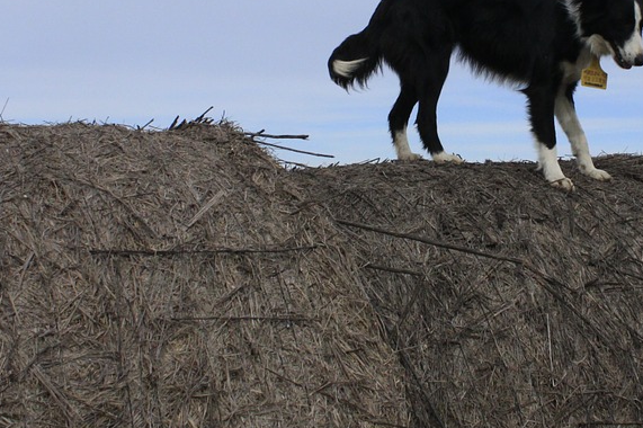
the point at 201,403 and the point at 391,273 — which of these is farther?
the point at 391,273

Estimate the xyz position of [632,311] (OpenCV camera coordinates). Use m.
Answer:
(1.29, 0.41, 5.19)

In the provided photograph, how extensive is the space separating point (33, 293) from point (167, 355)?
47cm

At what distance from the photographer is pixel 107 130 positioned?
5.03 metres

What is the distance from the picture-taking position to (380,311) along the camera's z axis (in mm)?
4806

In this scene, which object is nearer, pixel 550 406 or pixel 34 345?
pixel 34 345

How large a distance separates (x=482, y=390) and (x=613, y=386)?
1.88ft

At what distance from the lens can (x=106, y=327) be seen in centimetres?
418

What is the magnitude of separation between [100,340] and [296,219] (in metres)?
0.98

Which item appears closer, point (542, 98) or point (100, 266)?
point (100, 266)

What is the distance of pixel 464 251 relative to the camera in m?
5.12

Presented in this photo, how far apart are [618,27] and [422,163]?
4.13ft

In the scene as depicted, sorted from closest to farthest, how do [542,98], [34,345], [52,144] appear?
[34,345]
[52,144]
[542,98]

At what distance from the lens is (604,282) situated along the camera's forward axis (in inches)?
206

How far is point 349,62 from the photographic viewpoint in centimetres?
664

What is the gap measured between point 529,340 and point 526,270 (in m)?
0.34

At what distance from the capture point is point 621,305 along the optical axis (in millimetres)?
5187

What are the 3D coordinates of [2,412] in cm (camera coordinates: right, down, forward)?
(-94, 58, 390)

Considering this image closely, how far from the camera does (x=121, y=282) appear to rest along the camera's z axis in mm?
4291

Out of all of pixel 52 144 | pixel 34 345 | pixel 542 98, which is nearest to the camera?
pixel 34 345

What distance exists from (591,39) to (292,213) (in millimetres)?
2295

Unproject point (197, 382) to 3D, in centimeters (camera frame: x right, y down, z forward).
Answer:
(-39, 54, 417)

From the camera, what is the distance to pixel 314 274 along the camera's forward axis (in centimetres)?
464
